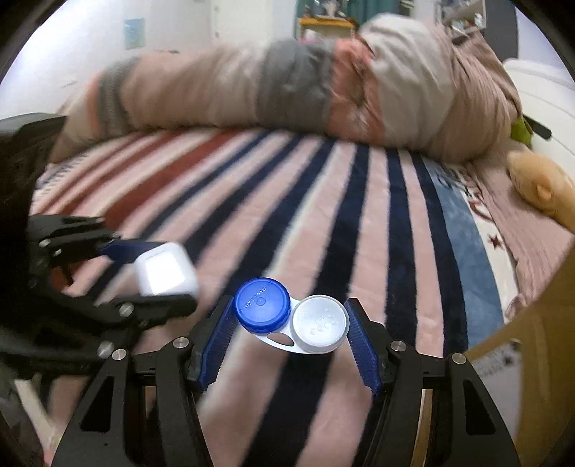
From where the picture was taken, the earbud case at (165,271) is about 13 centimetres away.
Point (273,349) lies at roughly 15 centimetres from the camera.
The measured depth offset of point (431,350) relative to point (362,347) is 6 centimetres.
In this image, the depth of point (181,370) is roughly 6 centimetres.
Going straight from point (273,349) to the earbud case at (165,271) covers 9 centimetres.
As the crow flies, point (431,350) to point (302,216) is 19 centimetres.
